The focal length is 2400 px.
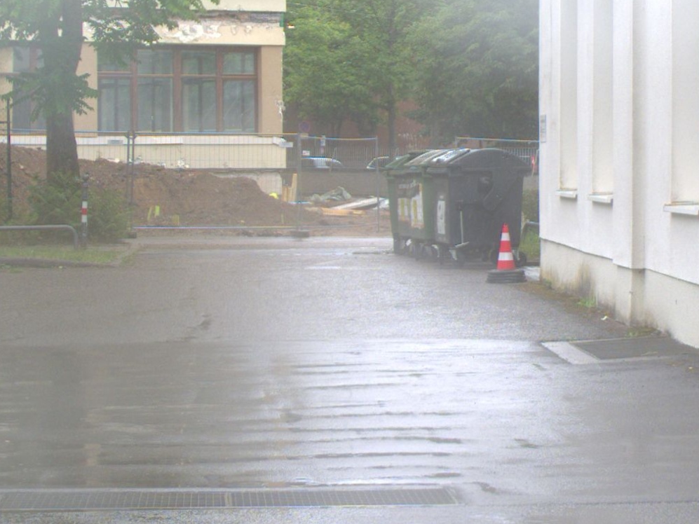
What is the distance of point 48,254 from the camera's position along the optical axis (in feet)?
96.8

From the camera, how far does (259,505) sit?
35.8 ft

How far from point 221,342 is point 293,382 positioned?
9.98 feet

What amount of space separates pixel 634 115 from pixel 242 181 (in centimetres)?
3688

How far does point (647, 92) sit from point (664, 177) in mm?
746

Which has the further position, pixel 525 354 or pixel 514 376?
pixel 525 354

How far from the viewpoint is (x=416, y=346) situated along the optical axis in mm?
18048

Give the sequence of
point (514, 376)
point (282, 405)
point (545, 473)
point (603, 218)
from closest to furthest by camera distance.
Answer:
point (545, 473), point (282, 405), point (514, 376), point (603, 218)

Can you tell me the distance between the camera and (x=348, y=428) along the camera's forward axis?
1374 centimetres

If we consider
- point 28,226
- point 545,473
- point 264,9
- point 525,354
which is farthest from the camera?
point 264,9

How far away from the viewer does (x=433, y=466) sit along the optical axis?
39.6ft

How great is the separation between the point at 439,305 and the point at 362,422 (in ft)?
29.0

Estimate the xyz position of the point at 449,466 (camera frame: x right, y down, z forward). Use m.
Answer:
(0.50, 1.03, 12.16)

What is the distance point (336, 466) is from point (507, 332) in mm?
7161

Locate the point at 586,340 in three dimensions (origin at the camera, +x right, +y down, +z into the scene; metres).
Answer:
(1.84, 0.60, 18.58)

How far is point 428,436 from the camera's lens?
13.4 meters

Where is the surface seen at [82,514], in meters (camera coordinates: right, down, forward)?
(-1.18, 1.11, 10.61)

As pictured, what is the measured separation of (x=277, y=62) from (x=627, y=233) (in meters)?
48.0

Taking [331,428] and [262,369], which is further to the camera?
[262,369]

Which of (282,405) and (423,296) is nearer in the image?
(282,405)

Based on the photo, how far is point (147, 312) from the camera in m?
22.2

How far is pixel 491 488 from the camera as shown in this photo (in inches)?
452

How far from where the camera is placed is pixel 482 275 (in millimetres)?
26996
